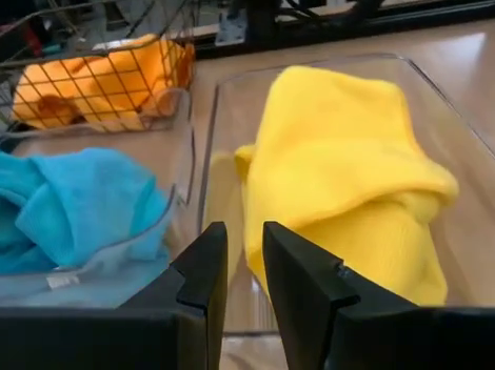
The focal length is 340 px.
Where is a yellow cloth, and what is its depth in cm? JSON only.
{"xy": [342, 180], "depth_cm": 20.6}
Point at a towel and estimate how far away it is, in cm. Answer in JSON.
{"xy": [32, 212], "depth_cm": 26.0}
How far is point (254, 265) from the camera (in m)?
0.215
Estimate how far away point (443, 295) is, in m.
0.211
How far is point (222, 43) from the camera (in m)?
0.579
